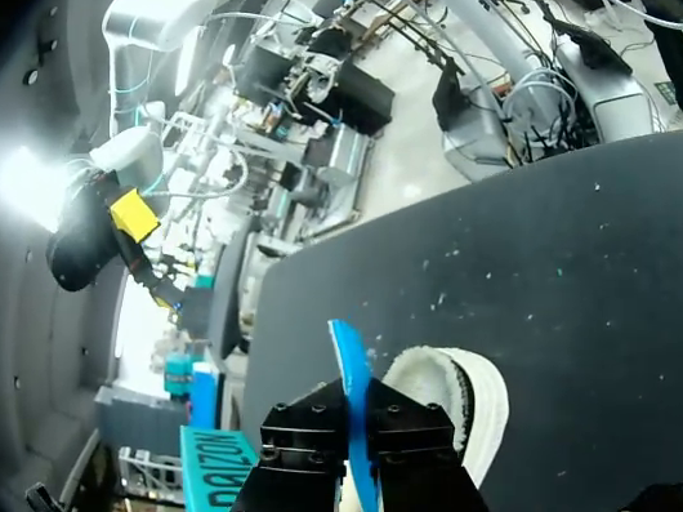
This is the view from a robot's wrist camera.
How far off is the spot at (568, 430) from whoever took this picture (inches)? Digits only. 3.4
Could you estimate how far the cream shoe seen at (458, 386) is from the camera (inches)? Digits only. 4.7
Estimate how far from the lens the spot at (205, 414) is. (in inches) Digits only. 43.6
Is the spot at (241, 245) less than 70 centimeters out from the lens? no
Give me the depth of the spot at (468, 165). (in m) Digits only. 0.883
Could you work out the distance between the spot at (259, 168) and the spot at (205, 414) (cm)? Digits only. 363.6
